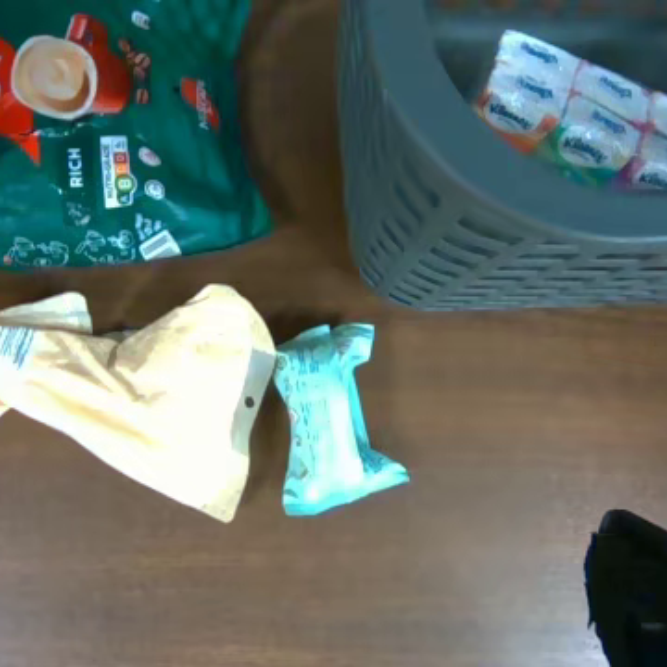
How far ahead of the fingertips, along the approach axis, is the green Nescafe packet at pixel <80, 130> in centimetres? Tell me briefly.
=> That'd be 31.2 cm.
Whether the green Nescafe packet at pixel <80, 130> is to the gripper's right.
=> no
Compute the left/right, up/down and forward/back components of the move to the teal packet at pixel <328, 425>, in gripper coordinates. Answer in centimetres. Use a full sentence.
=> Move 1.6 cm to the right, 14.4 cm down and 24.3 cm forward.
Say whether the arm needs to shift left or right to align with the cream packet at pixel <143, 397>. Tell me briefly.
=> left
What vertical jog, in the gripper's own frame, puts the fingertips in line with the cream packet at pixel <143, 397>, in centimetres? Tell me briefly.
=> The gripper should go 13.2 cm down.
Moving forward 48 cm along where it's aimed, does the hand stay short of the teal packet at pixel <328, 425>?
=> no
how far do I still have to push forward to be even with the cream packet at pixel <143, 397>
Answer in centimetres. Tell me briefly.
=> It's 25.5 cm.
